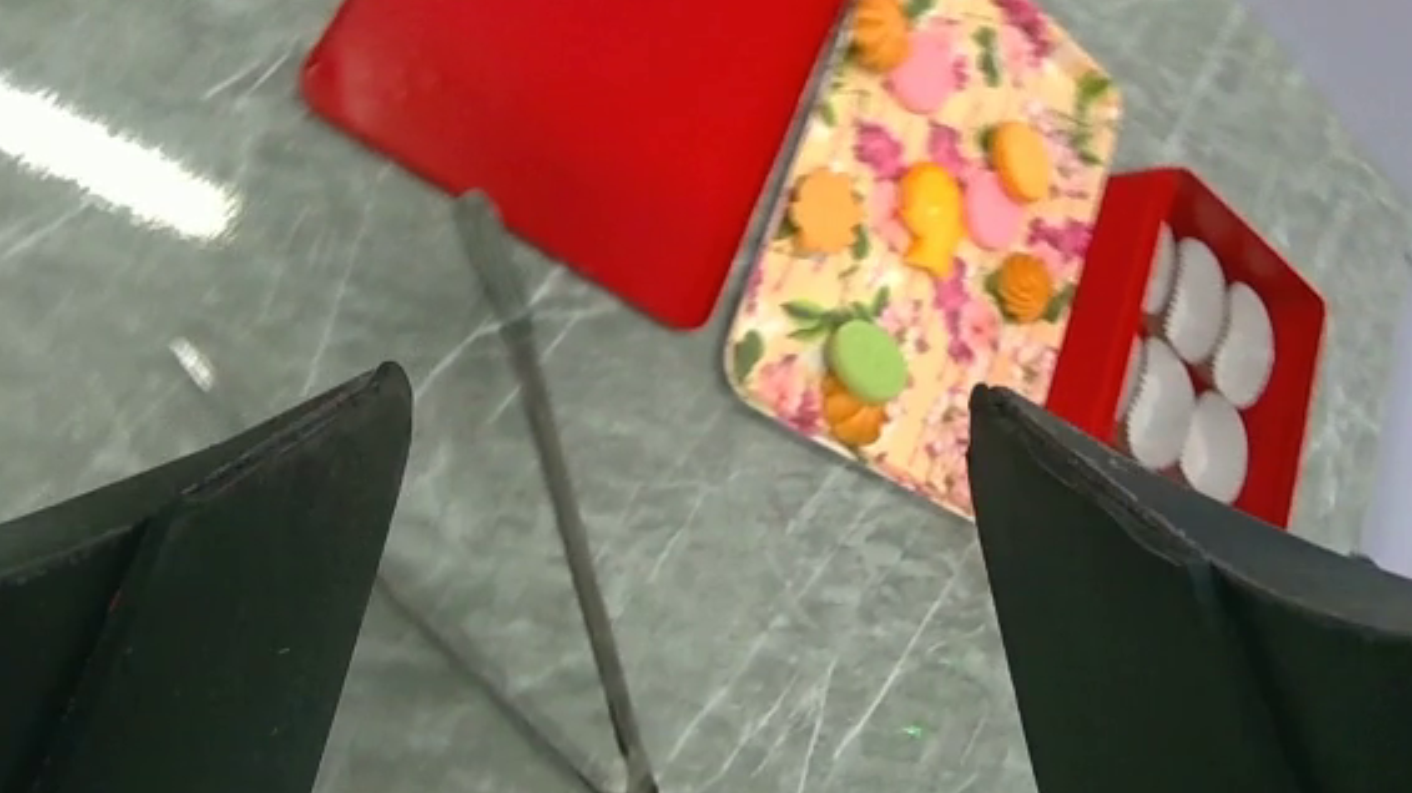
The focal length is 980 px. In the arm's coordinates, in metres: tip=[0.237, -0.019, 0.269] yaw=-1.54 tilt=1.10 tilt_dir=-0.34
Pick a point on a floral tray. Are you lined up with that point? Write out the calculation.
Floral tray: at (946, 170)
Where the gripper would land if lowered straight down: (311, 385)
Error right in the image ≈ 0.323 m
Error up in the image ≈ 0.121 m
Image right, in the arm's axes = (cos(yaw), sin(yaw)) = (cos(-1.54), sin(-1.54)) = (0.031, -1.000)
Image up, in the arm's axes = (-sin(yaw), cos(yaw)) = (1.000, 0.031)
Move = error right × image right + error up × image up = 0.323 × (0.031, -1.000) + 0.121 × (1.000, 0.031) = (0.131, -0.319) m
Target = tip + move = (0.237, -0.019) + (0.131, -0.319) = (0.368, -0.338) m
Length of the move = √(0.131² + (-0.319)²) = 0.345 m
Lined up (within 0.02 m)? 0.345 ≥ 0.02, so no
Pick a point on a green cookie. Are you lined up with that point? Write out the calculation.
Green cookie: at (864, 352)
Where the gripper would land if lowered straight down: (311, 385)
Error right in the image ≈ 0.254 m
Error up in the image ≈ 0.018 m
Image right, in the arm's axes = (cos(yaw), sin(yaw)) = (cos(-1.54), sin(-1.54)) = (0.031, -1.000)
Image up, in the arm's axes = (-sin(yaw), cos(yaw)) = (1.000, 0.031)
Move = error right × image right + error up × image up = 0.254 × (0.031, -1.000) + 0.018 × (1.000, 0.031) = (0.026, -0.253) m
Target = tip + move = (0.237, -0.019) + (0.026, -0.253) = (0.263, -0.272) m
Length of the move = √(0.026² + (-0.253)²) = 0.254 m
Lined up (within 0.02 m)? 0.254 ≥ 0.02, so no
